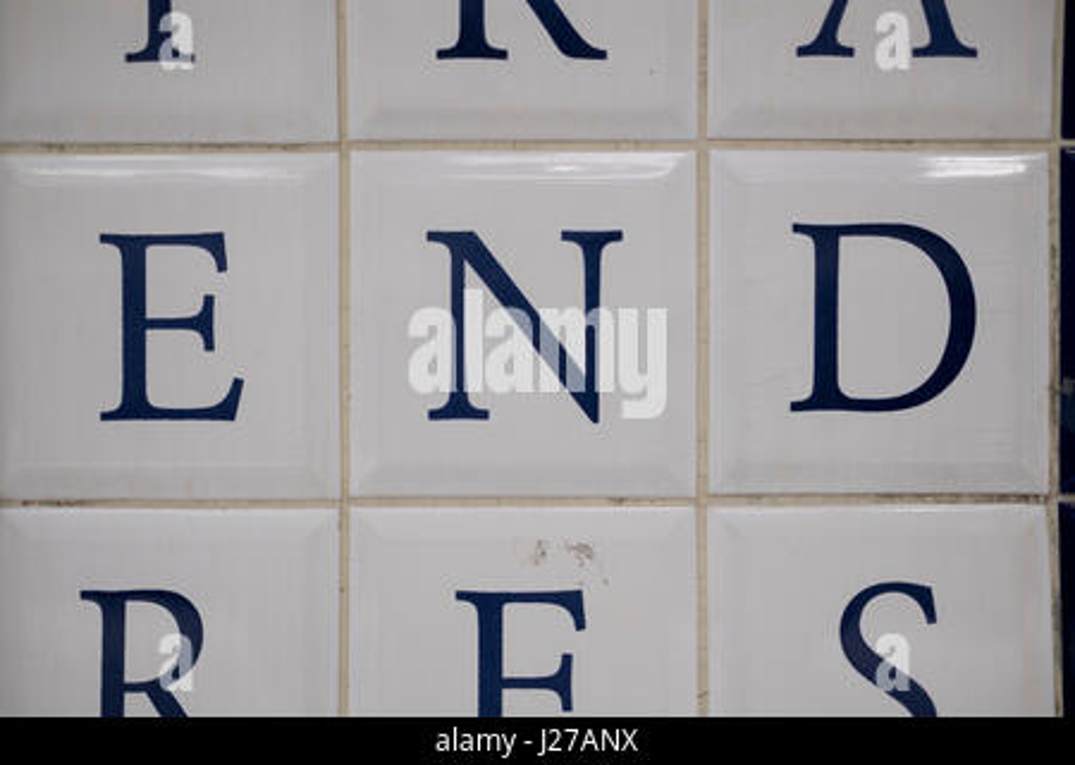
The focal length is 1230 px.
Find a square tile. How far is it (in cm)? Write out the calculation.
Pixel: (519, 309)
Endpoints: (352, 316), (693, 333)
Span in the image = √((693 − 352)² + (333 − 316)²) = 341 px
Physical span ≈ 14.8 cm
Depth = focal length × physical span / span in the image = 1230 × 14.8 / 341 = 53.4 cm
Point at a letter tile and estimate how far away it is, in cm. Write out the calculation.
Pixel: (880, 323)
Endpoints: (875, 491), (885, 154)
Span in the image = √((885 − 875)² + (491 − 154)²) = 337 px
Physical span ≈ 14.6 cm
Depth = focal length × physical span / span in the image = 1230 × 14.6 / 337 = 53.3 cm
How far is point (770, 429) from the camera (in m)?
0.536
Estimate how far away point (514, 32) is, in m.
0.534
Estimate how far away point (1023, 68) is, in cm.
53.4
